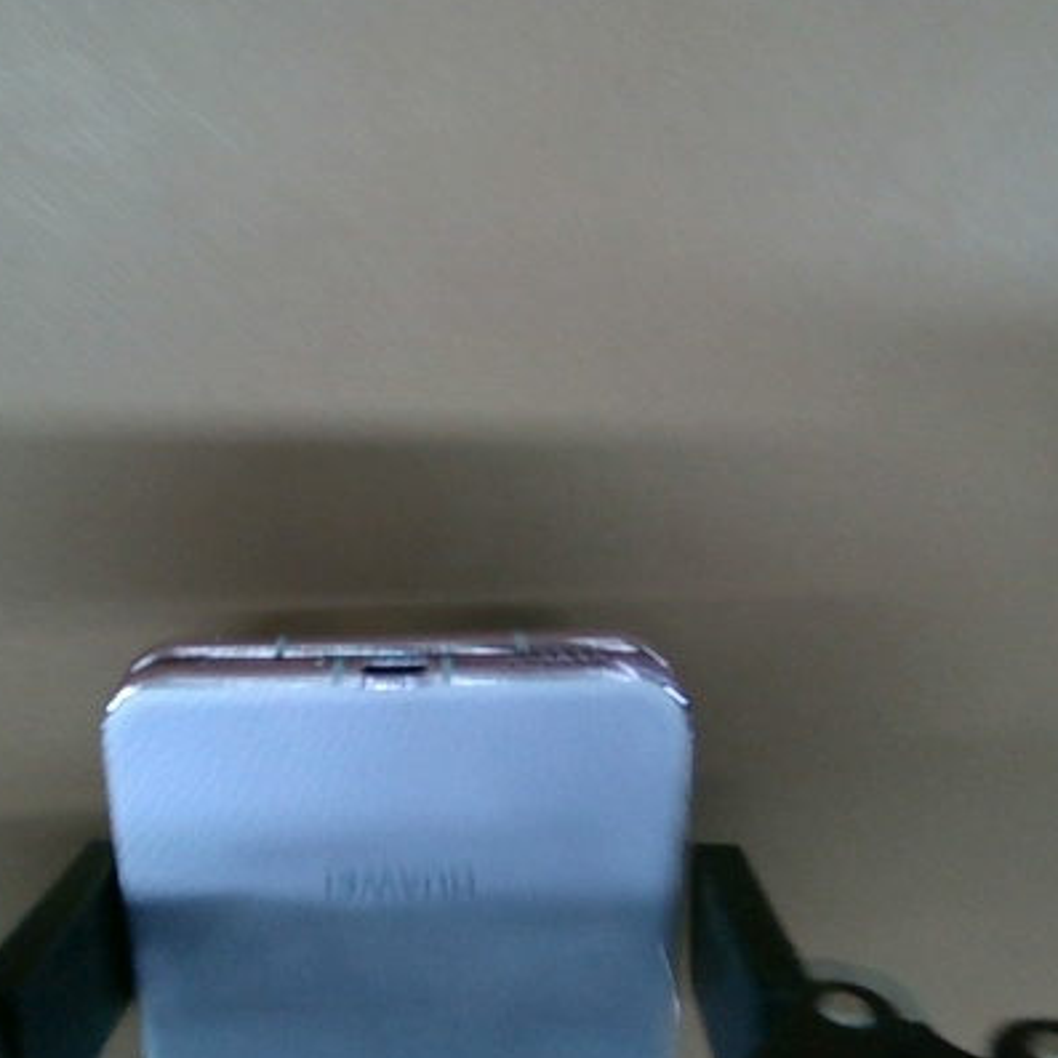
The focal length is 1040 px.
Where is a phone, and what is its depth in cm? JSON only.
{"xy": [403, 848], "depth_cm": 13.7}
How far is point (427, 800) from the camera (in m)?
0.136
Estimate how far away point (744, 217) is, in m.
0.174
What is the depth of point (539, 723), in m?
0.134
